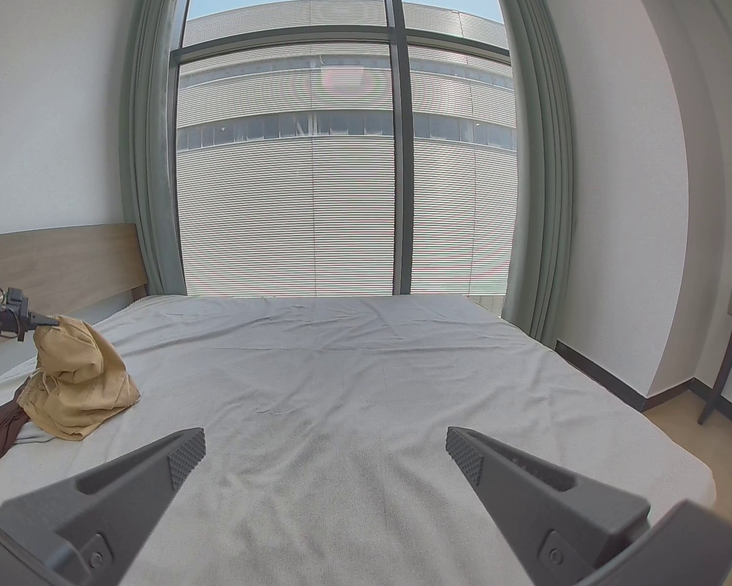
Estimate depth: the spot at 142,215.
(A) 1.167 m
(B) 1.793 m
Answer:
A
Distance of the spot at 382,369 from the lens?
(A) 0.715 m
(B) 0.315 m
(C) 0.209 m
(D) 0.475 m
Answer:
A
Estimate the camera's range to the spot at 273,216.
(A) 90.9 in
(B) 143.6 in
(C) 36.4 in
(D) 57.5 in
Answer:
D
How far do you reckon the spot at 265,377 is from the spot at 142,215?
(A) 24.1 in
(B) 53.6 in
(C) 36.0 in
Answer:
B
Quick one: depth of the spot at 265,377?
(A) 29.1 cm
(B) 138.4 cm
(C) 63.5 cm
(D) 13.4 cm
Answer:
C
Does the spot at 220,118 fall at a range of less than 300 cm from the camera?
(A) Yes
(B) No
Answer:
A
